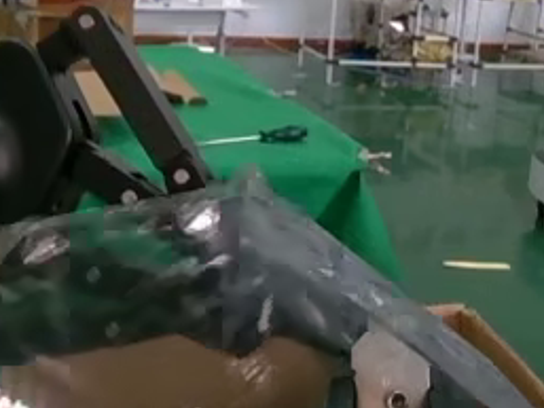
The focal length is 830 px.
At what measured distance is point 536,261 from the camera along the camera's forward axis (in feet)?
9.512

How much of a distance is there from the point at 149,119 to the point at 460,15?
19.469 ft

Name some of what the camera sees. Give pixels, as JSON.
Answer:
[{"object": "bag", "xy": [174, 328]}]

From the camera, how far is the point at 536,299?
8.624 ft

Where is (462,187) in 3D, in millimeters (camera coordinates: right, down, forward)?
(840, -75, 3619)

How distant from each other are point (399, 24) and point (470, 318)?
5.383 metres

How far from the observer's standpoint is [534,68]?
6.243 metres

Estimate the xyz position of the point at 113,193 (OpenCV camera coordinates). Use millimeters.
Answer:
(-45, -4, 242)

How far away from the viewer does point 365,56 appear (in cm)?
582.7

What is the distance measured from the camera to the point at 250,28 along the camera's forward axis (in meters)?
6.017

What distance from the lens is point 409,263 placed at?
111.82 inches

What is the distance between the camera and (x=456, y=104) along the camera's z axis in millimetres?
5109

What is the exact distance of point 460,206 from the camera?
3.414 m
